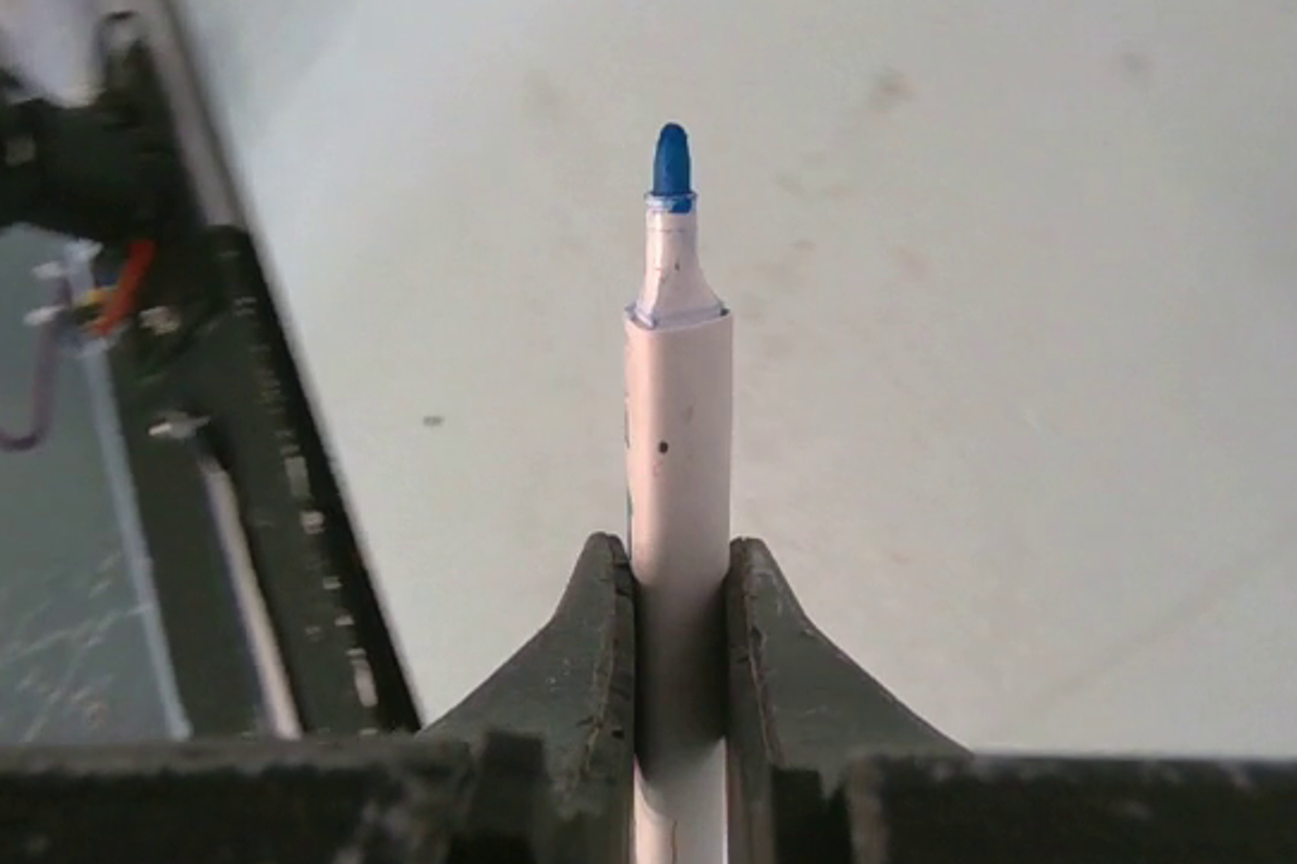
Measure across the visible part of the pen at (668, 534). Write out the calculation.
Actual span ≈ 1.2 cm
Edges: (628, 534), (728, 534)
Span in the image = 728 − 628 = 100 px
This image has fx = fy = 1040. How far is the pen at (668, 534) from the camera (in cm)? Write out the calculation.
Distance = focal length × actual span ÷ span in the image = 1040 × 1.2 ÷ 100 = 12.5 cm
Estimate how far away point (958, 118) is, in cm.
29.8
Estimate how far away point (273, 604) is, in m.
0.45
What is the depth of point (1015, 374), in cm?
27.8
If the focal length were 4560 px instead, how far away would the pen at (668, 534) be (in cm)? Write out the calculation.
Distance = focal length × actual span ÷ span in the image = 4560 × 1.2 ÷ 100 = 54.7 cm
